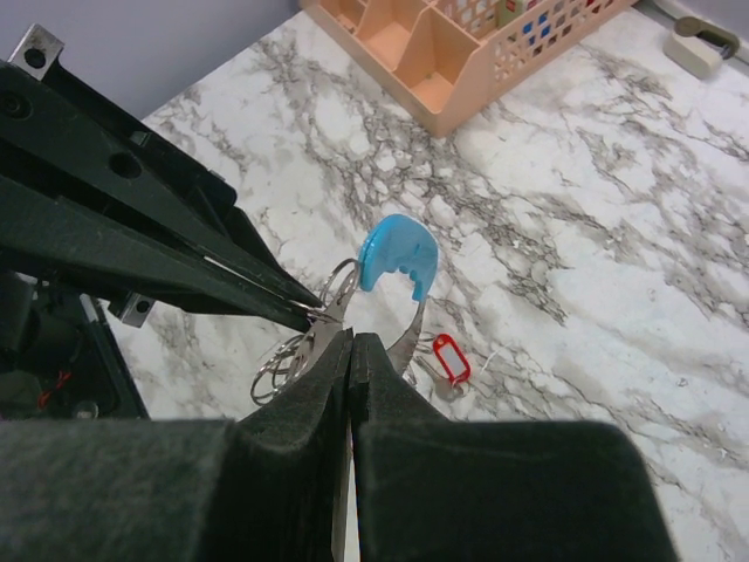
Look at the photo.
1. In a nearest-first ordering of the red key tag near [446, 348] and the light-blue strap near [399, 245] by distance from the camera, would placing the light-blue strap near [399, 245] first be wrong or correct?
Correct
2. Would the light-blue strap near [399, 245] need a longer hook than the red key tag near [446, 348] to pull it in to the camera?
No
